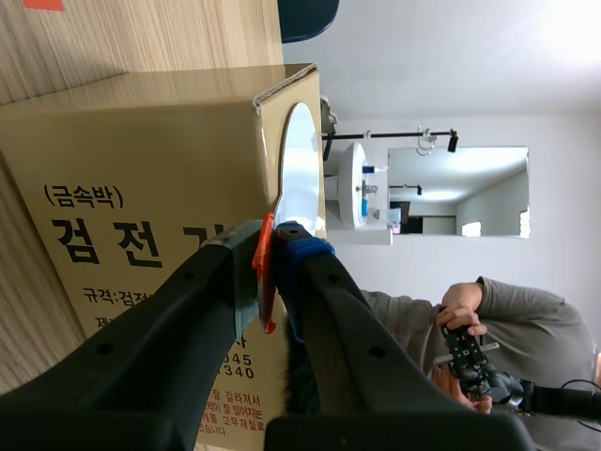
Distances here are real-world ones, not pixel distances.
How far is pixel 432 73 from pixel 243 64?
1733 mm

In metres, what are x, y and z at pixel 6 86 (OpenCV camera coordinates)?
(-0.115, -0.052, 0.138)

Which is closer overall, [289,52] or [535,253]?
[289,52]

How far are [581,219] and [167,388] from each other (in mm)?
2626

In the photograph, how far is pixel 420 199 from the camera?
103.29 inches

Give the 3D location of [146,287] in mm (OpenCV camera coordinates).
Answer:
(-62, 24, 141)

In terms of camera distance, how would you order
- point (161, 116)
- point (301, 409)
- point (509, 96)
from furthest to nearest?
point (509, 96) → point (301, 409) → point (161, 116)

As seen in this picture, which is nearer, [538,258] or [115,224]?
[115,224]

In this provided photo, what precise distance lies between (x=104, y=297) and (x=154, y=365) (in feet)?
0.325

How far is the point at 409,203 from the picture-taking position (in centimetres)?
263.6

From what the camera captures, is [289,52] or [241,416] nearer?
[241,416]

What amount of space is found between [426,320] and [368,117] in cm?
170.1

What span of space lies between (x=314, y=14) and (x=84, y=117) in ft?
1.628

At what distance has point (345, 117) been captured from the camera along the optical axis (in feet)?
7.936

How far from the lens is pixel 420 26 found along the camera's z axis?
4.872ft

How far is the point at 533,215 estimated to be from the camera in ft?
7.170

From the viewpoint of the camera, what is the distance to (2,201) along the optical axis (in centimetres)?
13.6

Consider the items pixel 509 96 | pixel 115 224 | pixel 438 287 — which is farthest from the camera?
pixel 438 287

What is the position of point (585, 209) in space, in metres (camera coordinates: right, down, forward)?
(1.632, -0.085, 2.120)

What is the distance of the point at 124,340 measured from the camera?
0.210 feet

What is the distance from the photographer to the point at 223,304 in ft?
0.302

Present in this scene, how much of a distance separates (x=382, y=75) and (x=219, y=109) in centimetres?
197.2

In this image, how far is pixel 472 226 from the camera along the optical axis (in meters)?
2.533
